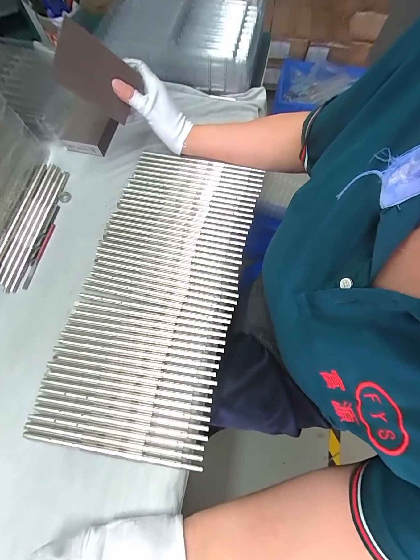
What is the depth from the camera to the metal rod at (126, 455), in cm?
27.2
